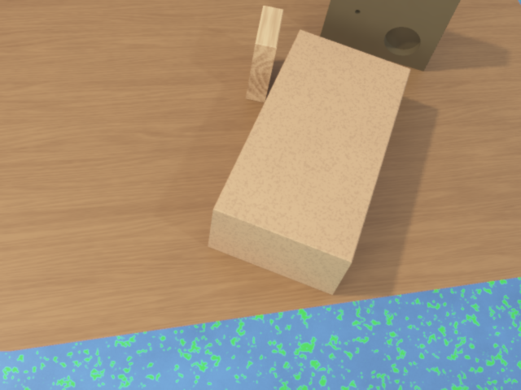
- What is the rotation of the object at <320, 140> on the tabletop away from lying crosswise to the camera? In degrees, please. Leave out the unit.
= 70
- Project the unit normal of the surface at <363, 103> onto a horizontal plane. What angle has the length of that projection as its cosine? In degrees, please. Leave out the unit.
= 90
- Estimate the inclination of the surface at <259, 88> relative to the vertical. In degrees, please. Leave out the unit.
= 0
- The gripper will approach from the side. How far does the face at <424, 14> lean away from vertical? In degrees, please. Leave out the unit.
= 0
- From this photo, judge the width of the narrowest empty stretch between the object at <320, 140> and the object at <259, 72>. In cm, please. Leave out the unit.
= 1
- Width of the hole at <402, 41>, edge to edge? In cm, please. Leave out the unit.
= 4
